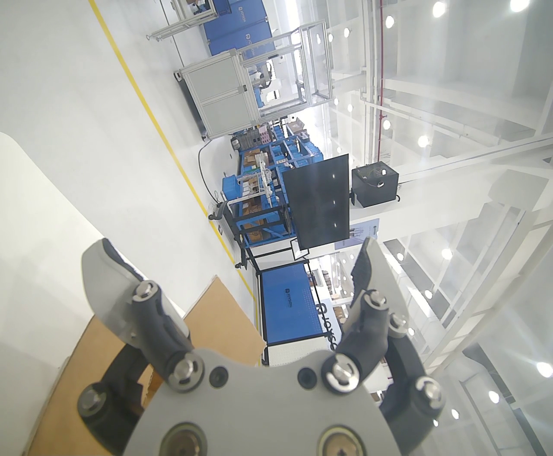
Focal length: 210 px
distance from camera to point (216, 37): 4.64m
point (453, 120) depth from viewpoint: 3.67m
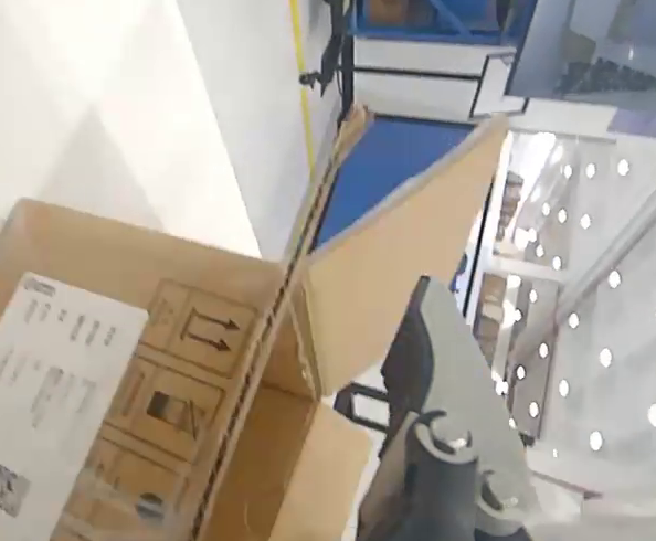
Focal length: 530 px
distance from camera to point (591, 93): 2.99m
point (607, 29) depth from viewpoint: 2.62m
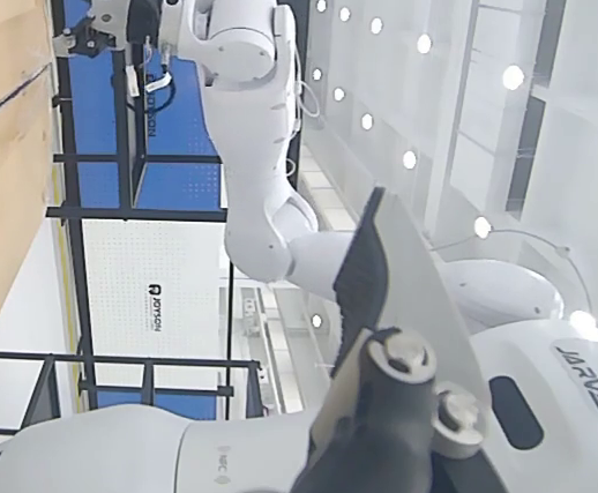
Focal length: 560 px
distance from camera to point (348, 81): 6.29m
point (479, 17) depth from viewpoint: 5.16m
